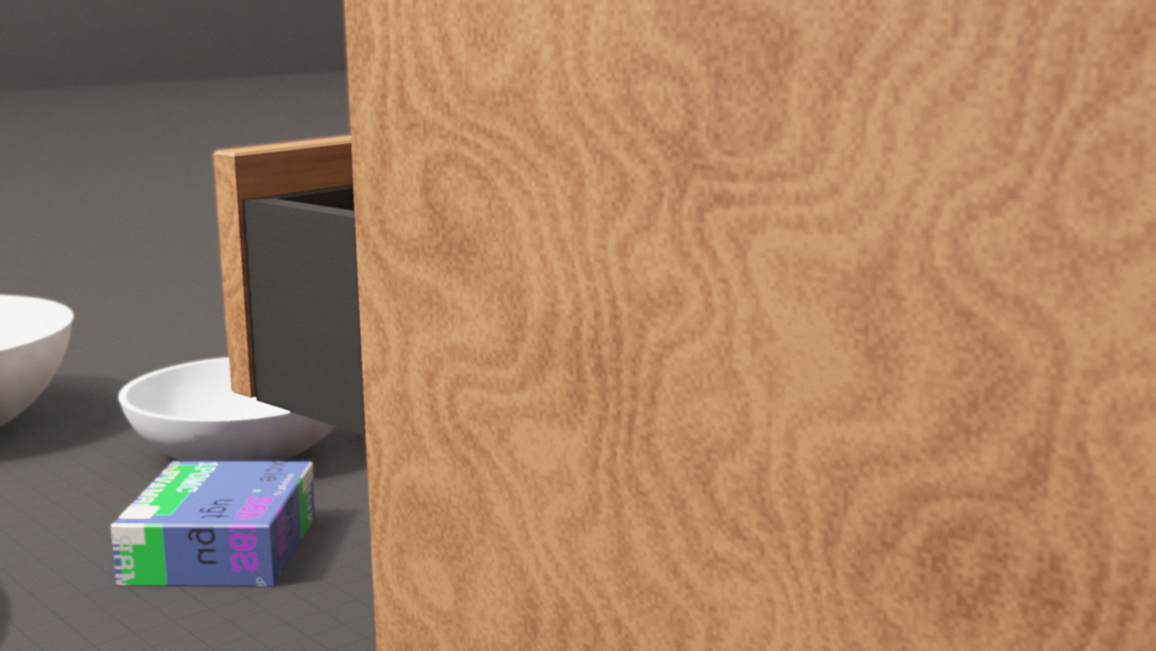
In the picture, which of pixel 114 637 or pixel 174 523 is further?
pixel 174 523

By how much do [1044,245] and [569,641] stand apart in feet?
0.581

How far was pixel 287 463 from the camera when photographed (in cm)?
70.5

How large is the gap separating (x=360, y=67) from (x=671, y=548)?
16.0cm

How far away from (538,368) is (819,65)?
4.60 inches

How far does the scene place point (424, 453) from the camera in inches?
16.33

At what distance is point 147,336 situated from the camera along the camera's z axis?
1.082 metres

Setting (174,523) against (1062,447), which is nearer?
(1062,447)

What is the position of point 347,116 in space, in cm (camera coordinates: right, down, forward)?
(-45.3, -41.1, 280.2)

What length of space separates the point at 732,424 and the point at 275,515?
354 mm

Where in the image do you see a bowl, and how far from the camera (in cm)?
(213,401), 85.1 cm

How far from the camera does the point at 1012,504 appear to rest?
290mm

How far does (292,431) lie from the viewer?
29.94 inches

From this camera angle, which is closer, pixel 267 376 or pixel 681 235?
pixel 681 235

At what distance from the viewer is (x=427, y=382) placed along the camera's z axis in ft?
1.339

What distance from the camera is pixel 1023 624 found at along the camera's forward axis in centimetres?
29.4

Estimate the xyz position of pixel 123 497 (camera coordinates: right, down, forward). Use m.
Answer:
(-0.237, 0.090, 0.745)

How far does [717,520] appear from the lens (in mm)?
344
